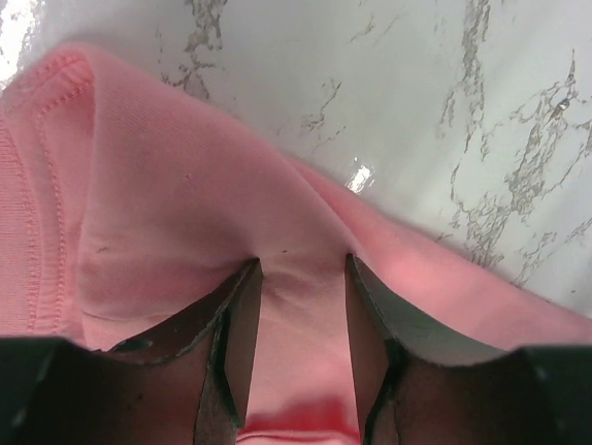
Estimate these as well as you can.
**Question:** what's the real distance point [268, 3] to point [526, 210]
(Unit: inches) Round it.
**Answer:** It's about 6 inches.

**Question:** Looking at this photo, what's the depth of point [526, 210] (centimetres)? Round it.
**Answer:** That's 20 centimetres.

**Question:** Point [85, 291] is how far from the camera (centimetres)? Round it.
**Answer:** Looks like 14 centimetres.

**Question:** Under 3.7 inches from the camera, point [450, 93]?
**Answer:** nope

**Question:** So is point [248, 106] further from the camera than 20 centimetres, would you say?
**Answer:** nope

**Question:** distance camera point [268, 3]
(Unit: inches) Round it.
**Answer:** I'd estimate 4 inches.

